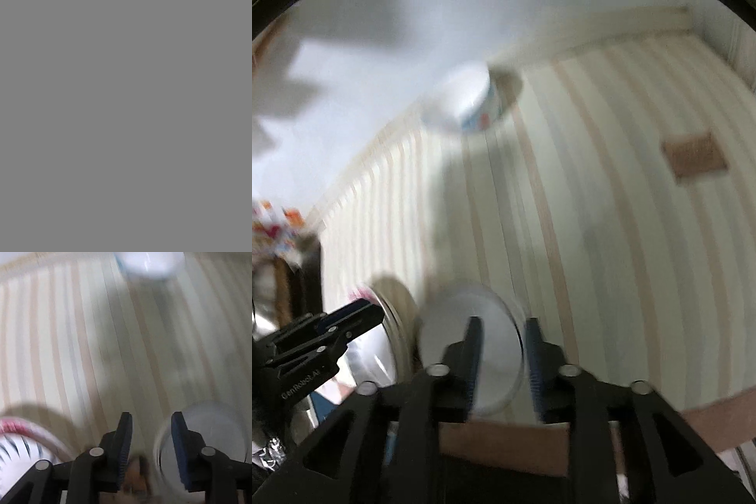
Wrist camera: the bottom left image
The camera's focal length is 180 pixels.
Q: what is distance of point (63, 269) to the camera
I need it in mm.
A: 290
Q: Give me the depth of the striped plate located at (6, 462). I need it in mm.
A: 226
Q: Relative to the camera, is point (140, 491) farther off than point (25, 273)? (yes/no)
A: No.
Q: How far off is the bench located at (95, 346) from whoever took this picture? I need it in mm.
A: 270
